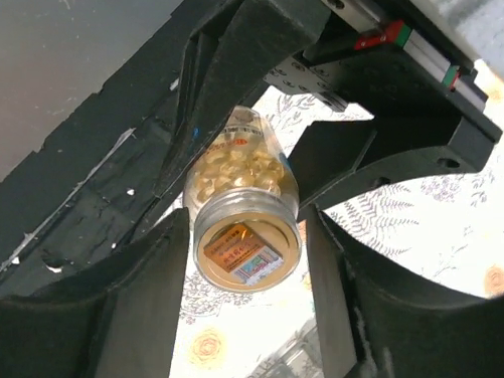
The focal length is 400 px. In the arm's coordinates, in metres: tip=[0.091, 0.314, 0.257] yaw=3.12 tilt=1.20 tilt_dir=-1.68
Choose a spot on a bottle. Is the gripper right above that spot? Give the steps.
Bottle: pixel (241, 188)
Going straight down, the gripper lands at: (248, 218)
Gap right in the picture: about -0.002 m
Gap up in the picture: about 0.011 m
Picture right, in the arm's axes = (cos(yaw), sin(yaw)) = (cos(3.12), sin(3.12)) = (-1.000, 0.022)
Picture up, in the arm's axes = (-sin(yaw), cos(yaw)) = (-0.022, -1.000)
Move = gap right * picture right + gap up * picture up = -0.002 * (-1.000, 0.022) + 0.011 * (-0.022, -1.000) = (0.002, -0.011) m
Target = tip + move = (0.091, 0.314) + (0.002, -0.011) = (0.093, 0.303) m
Distance to move = sqrt(0.002^2 + (-0.011)^2) = 0.011 m
Lined up (within 0.02 m)? 0.011 < 0.02, so yes
